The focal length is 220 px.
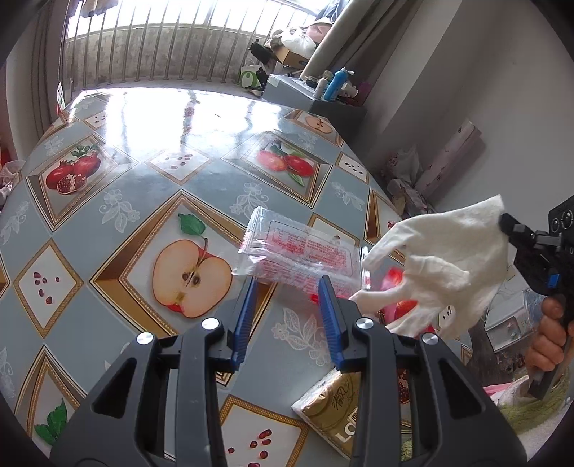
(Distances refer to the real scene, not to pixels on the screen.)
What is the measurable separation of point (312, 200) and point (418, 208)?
1317 mm

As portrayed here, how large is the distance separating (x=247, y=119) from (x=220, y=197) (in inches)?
8.31

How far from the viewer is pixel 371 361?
2.23 inches

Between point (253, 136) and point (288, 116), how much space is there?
0.149 metres

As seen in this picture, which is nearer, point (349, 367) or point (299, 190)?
point (349, 367)

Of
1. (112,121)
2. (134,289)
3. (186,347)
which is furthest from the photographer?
(112,121)

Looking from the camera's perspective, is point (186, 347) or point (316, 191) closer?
point (186, 347)

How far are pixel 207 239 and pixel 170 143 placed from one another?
0.166 m

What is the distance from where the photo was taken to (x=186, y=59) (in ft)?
4.722

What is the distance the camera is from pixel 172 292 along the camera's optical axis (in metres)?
0.154

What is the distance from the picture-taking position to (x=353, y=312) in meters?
0.086

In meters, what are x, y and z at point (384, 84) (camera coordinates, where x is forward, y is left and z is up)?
(1.126, -0.649, 0.986)

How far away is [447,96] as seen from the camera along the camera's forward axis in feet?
3.521

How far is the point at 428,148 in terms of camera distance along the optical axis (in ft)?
4.773

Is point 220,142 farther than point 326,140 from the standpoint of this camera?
No

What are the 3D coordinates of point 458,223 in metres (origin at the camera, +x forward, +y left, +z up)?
(0.141, -0.140, 0.008)

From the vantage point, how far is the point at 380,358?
0.057m

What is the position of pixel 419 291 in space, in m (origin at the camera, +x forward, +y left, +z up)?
(0.153, -0.107, -0.048)

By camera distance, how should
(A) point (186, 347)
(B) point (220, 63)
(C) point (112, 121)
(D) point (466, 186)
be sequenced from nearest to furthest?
(A) point (186, 347) < (C) point (112, 121) < (D) point (466, 186) < (B) point (220, 63)

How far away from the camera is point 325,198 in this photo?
0.295 meters

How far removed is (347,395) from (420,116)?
1.683 meters

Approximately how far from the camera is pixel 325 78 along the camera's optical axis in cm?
105.8

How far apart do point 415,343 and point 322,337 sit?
12.2cm
